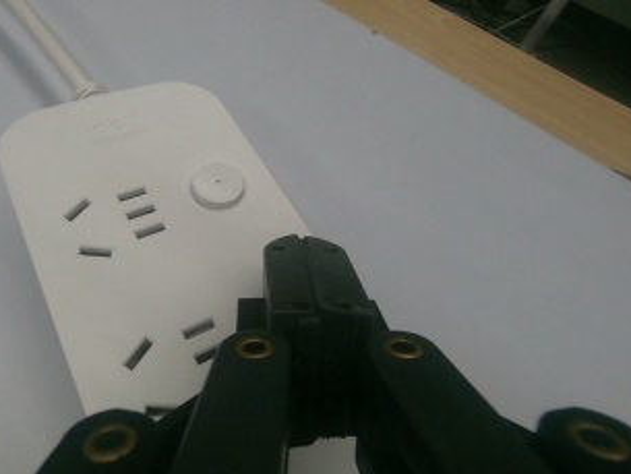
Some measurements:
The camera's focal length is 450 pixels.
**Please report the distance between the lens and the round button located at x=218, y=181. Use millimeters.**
Depth: 123 millimeters.

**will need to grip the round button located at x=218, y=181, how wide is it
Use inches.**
My estimate is 0.5 inches.

